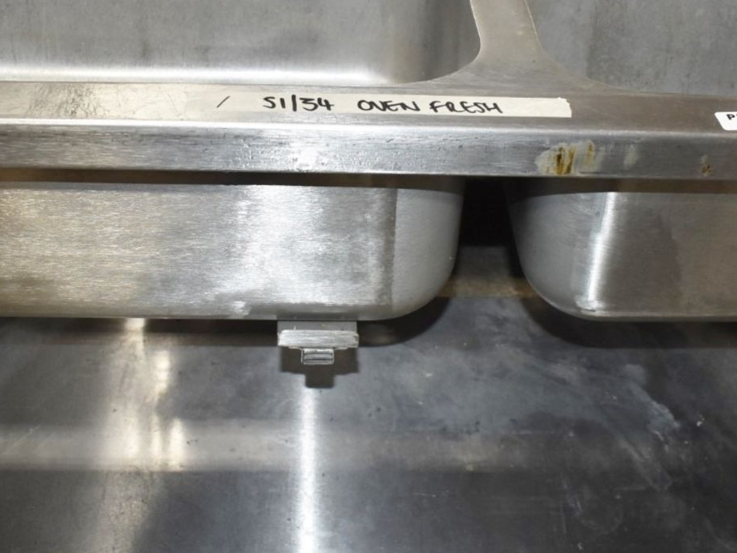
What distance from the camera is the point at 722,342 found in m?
1.70

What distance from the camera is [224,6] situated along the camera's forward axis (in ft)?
4.59

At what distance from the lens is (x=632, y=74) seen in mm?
1407

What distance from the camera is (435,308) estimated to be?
1730mm

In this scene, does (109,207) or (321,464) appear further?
(321,464)

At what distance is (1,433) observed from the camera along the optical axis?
4.85 feet

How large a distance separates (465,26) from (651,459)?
72 cm

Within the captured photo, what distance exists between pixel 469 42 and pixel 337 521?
65 cm

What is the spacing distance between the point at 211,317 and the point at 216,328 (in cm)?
67

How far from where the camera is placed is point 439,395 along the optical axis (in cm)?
158

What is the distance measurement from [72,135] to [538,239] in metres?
0.46

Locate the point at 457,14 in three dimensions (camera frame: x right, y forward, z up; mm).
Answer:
(97, 1164, 287)

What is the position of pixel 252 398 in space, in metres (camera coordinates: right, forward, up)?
(-0.17, 1.57, -0.18)

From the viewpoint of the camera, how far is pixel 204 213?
3.16ft

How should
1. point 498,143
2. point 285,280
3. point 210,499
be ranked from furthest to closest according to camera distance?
point 210,499 > point 285,280 > point 498,143

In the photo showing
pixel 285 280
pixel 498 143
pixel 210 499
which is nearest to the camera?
pixel 498 143

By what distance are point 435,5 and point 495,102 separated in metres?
0.46

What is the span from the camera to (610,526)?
1.39 m

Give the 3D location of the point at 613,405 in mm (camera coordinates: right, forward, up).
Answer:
(362, 1583, -190)

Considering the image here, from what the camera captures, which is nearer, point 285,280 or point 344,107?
point 344,107

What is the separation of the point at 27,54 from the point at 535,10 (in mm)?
659

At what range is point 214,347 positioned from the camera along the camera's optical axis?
65.2 inches

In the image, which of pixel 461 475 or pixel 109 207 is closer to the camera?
pixel 109 207
